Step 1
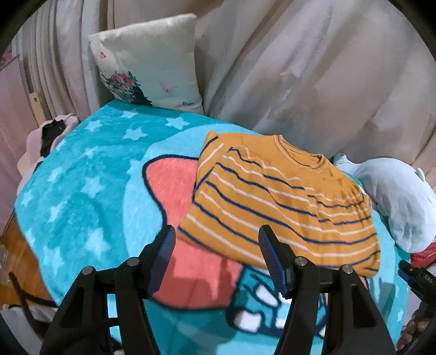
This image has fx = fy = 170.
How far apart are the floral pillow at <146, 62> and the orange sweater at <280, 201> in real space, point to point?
39.1 centimetres
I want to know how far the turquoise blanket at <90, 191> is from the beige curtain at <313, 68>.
52.8 centimetres
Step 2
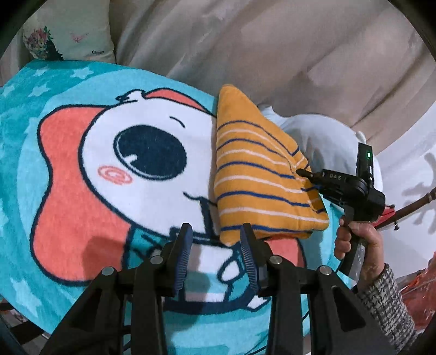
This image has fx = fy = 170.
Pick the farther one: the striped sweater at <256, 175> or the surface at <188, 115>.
the surface at <188, 115>
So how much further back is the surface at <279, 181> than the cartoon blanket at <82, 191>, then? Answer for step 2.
7.9 centimetres
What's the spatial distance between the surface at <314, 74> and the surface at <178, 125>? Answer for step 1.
35.1 centimetres
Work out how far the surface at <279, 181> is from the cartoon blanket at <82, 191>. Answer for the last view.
27.3 centimetres
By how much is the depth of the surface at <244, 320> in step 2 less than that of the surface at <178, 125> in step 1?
21.2 centimetres
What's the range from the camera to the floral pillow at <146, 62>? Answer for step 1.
27.4 centimetres
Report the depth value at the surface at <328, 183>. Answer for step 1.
31.3 centimetres
